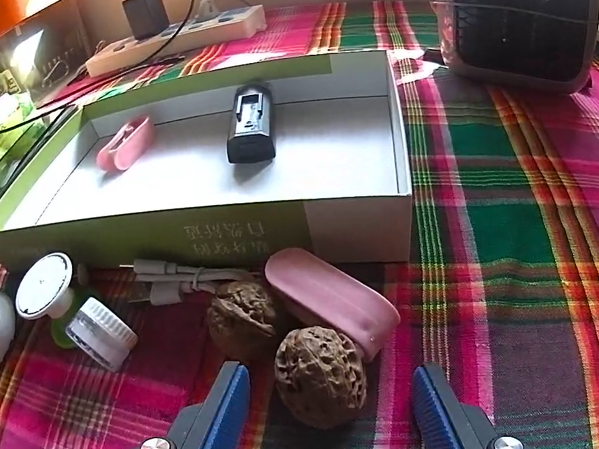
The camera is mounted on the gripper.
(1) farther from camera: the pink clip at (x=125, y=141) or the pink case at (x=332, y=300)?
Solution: pink clip
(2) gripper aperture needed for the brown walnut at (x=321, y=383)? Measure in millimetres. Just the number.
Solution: 27
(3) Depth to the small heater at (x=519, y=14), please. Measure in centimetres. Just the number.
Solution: 19.1
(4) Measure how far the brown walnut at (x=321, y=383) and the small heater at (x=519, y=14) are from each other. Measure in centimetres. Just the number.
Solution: 25.0
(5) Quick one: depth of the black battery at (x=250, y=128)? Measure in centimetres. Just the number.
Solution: 20.0
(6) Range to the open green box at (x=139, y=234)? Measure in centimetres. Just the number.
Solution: 15.1
